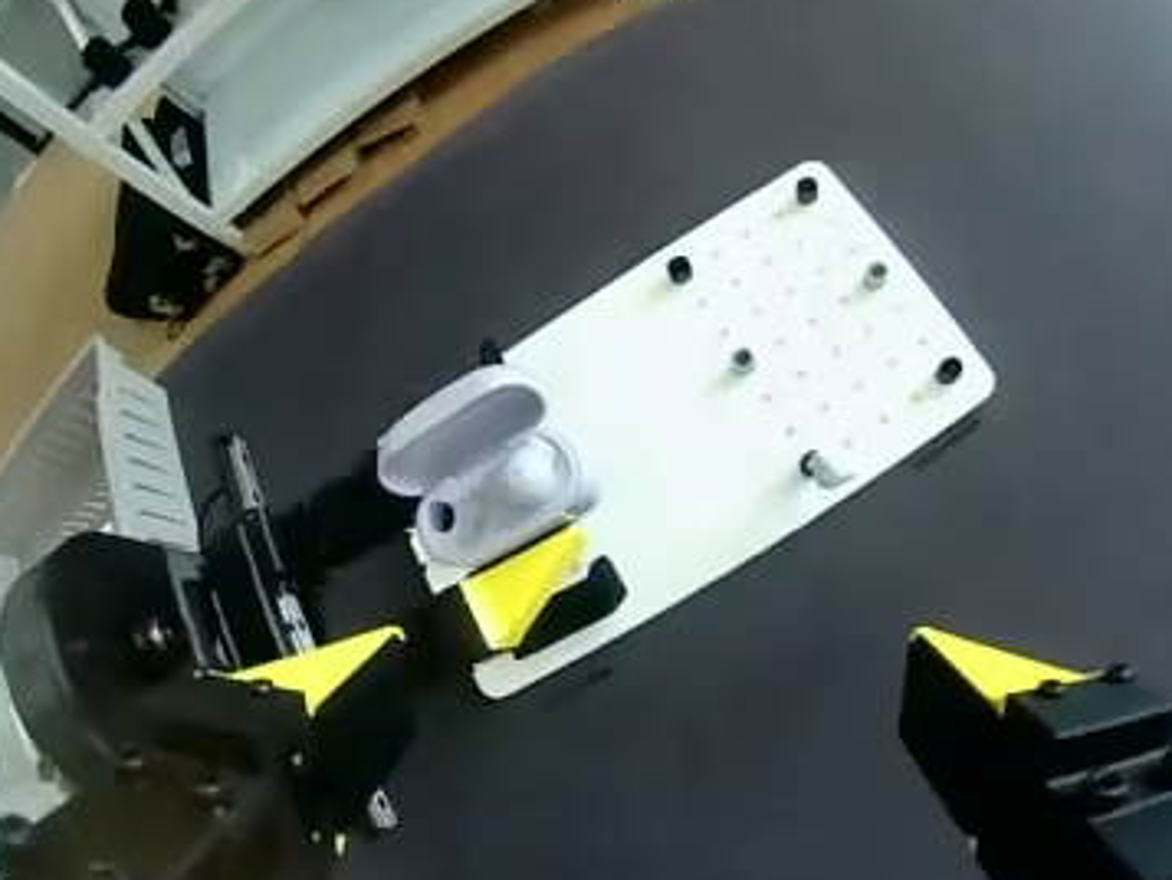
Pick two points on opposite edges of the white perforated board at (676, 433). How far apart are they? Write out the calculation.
Real size ≈ 15.8 cm
Opposite edges: (591, 296), (752, 555)
Apparent size = sqrt((752 - 591)^2 + (555 - 296)^2) = 305 px
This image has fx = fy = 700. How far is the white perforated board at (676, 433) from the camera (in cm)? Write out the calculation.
Depth = focal length * real size / apparent size = 700 * 15.8 / 305 = 36.3 cm
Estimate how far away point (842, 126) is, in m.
0.372
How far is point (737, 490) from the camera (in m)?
0.325
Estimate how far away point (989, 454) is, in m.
0.310
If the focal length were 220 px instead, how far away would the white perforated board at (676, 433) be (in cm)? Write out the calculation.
Depth = focal length * real size / apparent size = 220 * 15.8 / 305 = 11.4 cm
